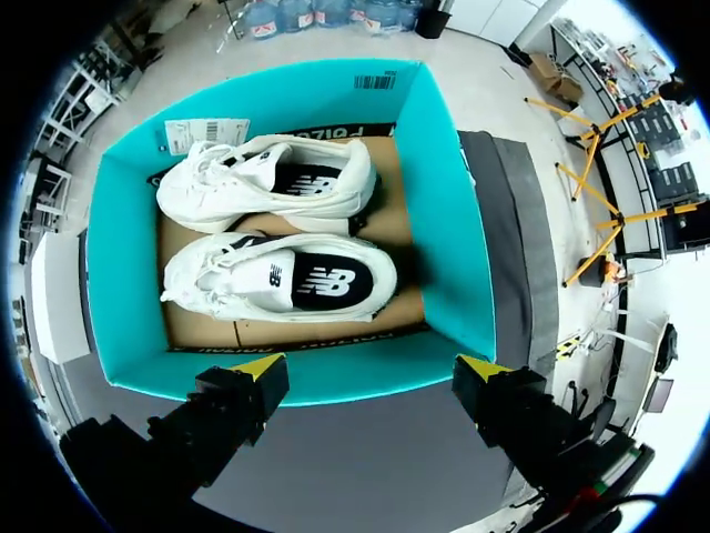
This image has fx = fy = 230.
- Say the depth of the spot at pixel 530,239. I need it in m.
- 0.333 metres
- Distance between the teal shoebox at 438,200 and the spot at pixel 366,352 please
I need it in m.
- 0.164 metres
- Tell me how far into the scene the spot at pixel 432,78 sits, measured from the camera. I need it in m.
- 0.151 metres
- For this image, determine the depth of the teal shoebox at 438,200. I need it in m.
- 0.208 metres
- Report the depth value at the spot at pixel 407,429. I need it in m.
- 0.301 metres
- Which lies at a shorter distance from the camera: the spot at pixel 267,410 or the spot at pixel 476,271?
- the spot at pixel 267,410
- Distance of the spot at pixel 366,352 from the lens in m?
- 0.224 metres
